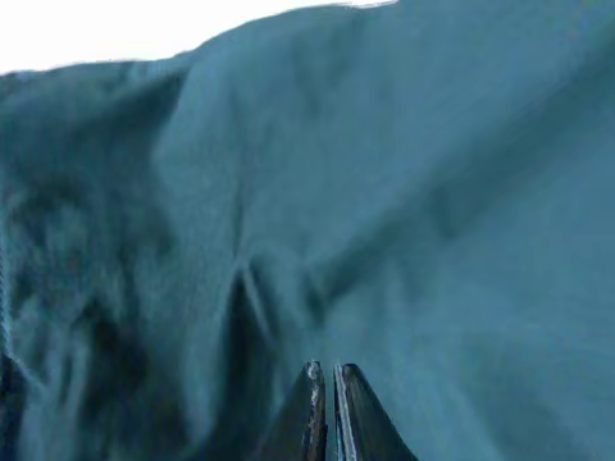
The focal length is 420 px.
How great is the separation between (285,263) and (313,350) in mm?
38

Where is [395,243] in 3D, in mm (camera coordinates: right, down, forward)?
(34, 5, 158)

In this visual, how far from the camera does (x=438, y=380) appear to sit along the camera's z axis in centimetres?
14.4

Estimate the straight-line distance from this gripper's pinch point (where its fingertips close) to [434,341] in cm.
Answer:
6.7

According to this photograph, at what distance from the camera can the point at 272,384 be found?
17.6cm

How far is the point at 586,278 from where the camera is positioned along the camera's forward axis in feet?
0.416

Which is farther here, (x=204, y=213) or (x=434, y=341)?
(x=204, y=213)

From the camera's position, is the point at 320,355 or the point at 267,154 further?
the point at 267,154

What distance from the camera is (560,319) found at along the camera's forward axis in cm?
12.9

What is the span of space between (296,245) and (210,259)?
0.151 ft

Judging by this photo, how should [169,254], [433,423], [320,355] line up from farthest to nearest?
1. [169,254]
2. [320,355]
3. [433,423]

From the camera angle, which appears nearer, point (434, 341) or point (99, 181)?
point (434, 341)

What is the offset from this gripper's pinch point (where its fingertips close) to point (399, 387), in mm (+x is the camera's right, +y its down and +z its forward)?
(27, 23, 55)

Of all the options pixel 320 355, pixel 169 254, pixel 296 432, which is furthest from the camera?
pixel 169 254

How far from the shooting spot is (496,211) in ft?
0.471

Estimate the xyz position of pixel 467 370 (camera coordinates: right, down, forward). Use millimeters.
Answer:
(56, 49, 141)

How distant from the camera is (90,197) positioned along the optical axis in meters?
0.230

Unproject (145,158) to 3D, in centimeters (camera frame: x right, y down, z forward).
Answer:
(-8.2, -3.7, 21.9)

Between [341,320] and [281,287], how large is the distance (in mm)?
30

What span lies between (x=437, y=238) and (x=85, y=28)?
228 mm

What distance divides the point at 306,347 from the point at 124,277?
0.349ft

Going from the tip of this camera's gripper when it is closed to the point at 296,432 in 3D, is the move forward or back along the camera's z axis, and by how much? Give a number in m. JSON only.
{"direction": "back", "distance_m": 0.033}

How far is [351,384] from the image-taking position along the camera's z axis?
77 mm

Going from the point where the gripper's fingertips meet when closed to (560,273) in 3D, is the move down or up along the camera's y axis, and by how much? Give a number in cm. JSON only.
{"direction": "up", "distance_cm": 2.0}

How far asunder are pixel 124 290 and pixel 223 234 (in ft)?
0.208

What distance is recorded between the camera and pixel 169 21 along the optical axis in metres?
0.210

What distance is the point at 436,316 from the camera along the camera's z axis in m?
0.150
